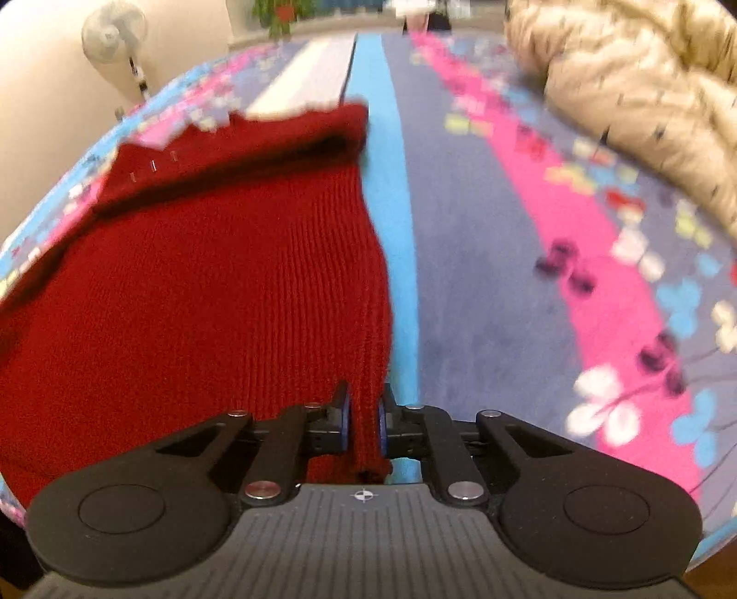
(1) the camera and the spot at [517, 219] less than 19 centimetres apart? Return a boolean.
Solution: false
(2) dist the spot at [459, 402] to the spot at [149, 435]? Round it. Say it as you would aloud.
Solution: twenty centimetres
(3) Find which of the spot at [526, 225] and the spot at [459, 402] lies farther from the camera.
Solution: the spot at [526, 225]
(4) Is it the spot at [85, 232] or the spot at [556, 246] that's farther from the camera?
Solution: the spot at [85, 232]
